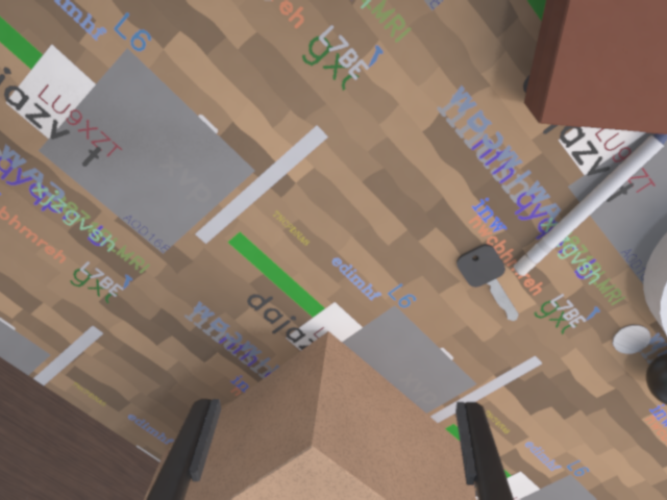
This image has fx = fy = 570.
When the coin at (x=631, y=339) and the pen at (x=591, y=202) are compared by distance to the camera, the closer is the pen.
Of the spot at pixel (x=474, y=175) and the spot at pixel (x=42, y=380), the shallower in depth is the spot at pixel (x=474, y=175).
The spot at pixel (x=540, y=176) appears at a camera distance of 29.5 cm.
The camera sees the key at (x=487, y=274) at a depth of 32.5 cm.
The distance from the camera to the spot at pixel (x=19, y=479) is 193.8 cm.
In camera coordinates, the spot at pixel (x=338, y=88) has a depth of 28.1 cm.
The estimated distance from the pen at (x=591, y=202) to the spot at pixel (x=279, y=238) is 17.2 cm.
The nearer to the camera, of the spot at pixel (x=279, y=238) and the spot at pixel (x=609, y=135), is the spot at pixel (x=609, y=135).
